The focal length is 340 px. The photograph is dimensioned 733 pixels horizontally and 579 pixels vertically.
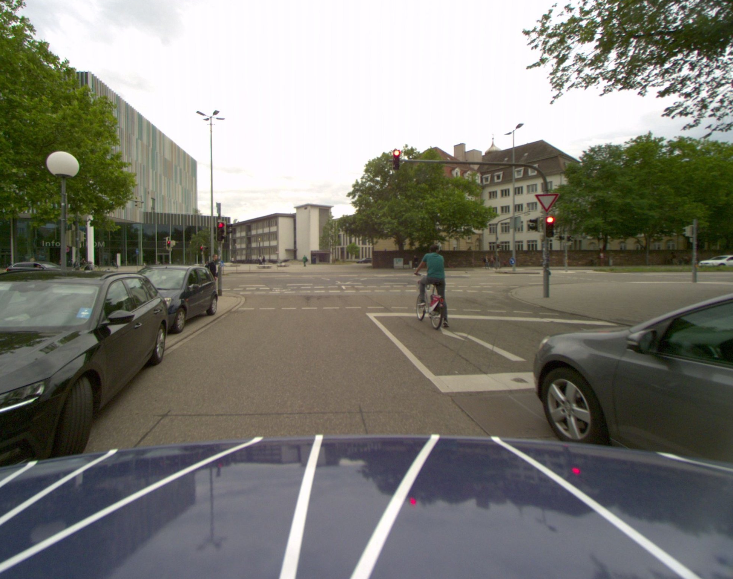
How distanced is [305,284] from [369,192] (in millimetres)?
30555

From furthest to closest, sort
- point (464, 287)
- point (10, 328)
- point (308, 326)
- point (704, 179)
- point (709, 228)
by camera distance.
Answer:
point (709, 228) → point (704, 179) → point (464, 287) → point (308, 326) → point (10, 328)

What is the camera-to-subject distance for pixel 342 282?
2201 cm

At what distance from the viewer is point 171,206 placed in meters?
68.9

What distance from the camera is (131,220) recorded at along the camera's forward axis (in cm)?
5340

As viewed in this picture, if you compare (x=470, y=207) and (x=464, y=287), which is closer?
(x=464, y=287)

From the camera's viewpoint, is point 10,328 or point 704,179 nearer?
point 10,328

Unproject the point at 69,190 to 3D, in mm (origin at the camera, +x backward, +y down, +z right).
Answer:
(-10990, -3575, -10865)

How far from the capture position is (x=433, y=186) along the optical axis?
1803 inches

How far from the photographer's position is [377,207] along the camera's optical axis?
43.4 m

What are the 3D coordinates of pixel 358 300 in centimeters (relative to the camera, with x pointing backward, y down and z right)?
(-1366, 43, -42)

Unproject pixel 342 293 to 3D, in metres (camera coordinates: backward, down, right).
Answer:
(-15.82, 0.19, -1.16)

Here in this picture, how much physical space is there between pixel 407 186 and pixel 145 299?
42634mm

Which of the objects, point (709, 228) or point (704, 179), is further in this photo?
point (709, 228)

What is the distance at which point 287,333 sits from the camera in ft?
26.0

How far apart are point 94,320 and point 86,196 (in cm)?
1107

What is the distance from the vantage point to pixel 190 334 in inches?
302

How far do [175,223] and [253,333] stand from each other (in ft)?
211

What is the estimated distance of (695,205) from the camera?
47.4m

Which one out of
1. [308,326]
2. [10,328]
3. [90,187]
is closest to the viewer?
[10,328]

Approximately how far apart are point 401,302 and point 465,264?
3685 centimetres

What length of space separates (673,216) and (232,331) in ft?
197

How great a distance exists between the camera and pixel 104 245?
5330 cm
